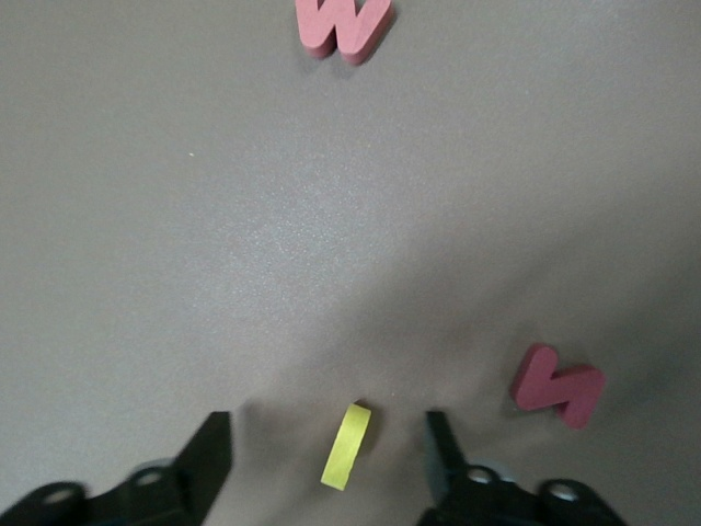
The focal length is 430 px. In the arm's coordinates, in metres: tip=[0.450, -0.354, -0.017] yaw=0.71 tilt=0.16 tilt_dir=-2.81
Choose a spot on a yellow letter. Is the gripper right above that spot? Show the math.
Yellow letter: at (346, 447)
Where the gripper would land: (327, 428)
Error right in the image: about 0.011 m
Error up in the image: about 0.002 m
Image right, in the arm's axes = (cos(yaw), sin(yaw)) = (cos(0.71), sin(0.71)) = (0.758, 0.652)
Image up, in the arm's axes = (-sin(yaw), cos(yaw)) = (-0.652, 0.758)
Move = error right * image right + error up * image up = 0.011 * (0.758, 0.652) + 0.002 * (-0.652, 0.758) = (0.007, 0.009) m
Target = tip + move = (0.450, -0.354) + (0.007, 0.009) = (0.457, -0.345) m
Length of the move = sqrt(0.007^2 + 0.009^2) = 0.011 m
Lined up (within 0.02 m)? 0.011 < 0.02, so yes
